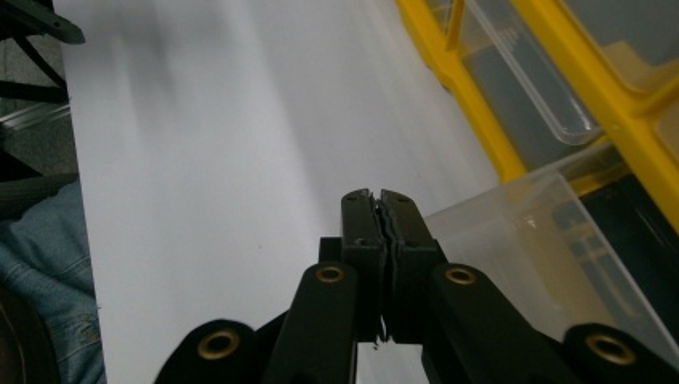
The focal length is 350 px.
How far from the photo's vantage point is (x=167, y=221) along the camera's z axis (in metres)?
0.274

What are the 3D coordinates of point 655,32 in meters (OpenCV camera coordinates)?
(0.102, -0.051, 0.111)

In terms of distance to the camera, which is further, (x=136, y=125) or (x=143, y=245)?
(x=136, y=125)

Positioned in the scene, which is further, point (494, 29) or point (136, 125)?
point (136, 125)

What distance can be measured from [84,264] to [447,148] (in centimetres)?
37.6

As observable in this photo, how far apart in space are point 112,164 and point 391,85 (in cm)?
24.6

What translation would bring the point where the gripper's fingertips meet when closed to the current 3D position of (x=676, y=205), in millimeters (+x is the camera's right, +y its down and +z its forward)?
(106, -2, 6)

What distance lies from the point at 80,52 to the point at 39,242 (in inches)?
7.99

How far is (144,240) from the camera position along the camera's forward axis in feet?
0.891

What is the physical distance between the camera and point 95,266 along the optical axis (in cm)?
27.0

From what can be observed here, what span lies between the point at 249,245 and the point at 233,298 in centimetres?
3.9

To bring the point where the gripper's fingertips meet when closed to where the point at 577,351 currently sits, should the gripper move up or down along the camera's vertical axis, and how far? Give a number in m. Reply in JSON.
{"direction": "down", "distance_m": 0.018}

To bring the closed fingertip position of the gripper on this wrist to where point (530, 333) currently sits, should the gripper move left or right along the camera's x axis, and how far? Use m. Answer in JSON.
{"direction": "right", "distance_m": 0.021}

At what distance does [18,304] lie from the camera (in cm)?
32.6

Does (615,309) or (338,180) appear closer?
(615,309)

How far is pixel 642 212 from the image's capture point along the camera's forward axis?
210mm

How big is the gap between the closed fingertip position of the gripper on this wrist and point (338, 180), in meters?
0.152

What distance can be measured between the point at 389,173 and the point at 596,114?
139 millimetres

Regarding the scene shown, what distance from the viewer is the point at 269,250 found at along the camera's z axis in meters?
0.254

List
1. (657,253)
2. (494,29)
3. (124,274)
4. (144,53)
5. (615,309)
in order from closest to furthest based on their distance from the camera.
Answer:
1. (615,309)
2. (494,29)
3. (657,253)
4. (124,274)
5. (144,53)

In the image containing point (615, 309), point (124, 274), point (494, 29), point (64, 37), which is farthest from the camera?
point (124, 274)

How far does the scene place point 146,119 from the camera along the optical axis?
309 mm

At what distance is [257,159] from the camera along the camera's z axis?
0.917 ft

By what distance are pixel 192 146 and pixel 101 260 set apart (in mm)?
114

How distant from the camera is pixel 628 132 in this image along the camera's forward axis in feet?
0.411

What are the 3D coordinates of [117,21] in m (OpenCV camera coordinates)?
(-0.228, -0.175, 0.355)

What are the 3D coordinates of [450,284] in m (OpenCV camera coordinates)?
(0.021, 0.018, 0.067)
